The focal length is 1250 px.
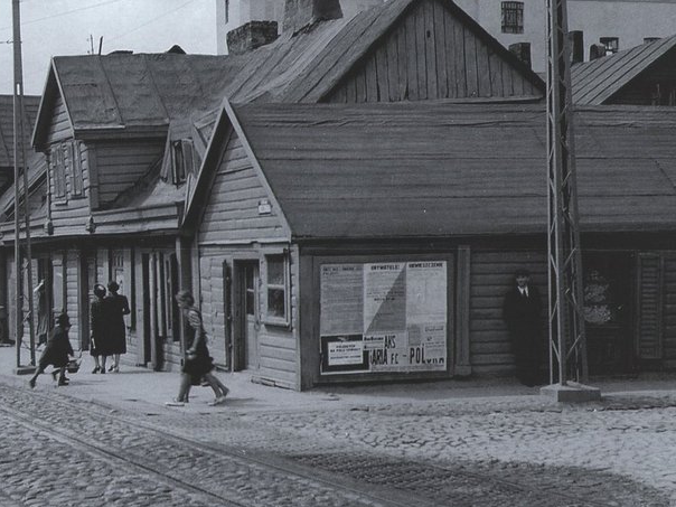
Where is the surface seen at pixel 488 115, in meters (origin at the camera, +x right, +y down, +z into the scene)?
(2.81, -2.58, 23.67)

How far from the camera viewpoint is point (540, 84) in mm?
31142

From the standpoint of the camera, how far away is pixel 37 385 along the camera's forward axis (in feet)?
75.6

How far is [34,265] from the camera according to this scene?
36146 millimetres

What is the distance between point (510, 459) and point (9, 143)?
119 feet

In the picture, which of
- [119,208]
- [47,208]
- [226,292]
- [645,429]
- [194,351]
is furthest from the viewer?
[47,208]

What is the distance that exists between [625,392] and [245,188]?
7.31 metres

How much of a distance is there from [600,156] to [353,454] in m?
11.4

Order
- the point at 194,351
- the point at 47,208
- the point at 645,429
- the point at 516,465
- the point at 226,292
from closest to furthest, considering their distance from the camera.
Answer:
1. the point at 516,465
2. the point at 645,429
3. the point at 194,351
4. the point at 226,292
5. the point at 47,208

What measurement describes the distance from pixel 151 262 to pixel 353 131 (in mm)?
6690

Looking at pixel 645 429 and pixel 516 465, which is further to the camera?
pixel 645 429

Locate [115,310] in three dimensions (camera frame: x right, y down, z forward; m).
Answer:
(-4.41, 1.13, 24.69)

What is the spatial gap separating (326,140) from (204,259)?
4.00 metres

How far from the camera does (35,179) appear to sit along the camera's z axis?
1563 inches

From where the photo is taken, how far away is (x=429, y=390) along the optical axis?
65.9 ft

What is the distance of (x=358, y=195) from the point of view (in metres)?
20.5

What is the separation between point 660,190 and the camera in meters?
22.3

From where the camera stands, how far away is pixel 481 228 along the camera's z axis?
20444mm

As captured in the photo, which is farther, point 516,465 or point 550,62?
point 550,62

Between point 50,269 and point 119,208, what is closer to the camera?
point 119,208

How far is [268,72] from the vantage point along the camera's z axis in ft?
105

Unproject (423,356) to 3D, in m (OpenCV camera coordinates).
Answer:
(1.38, 1.67, 20.33)

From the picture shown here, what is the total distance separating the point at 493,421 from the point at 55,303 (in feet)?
67.6
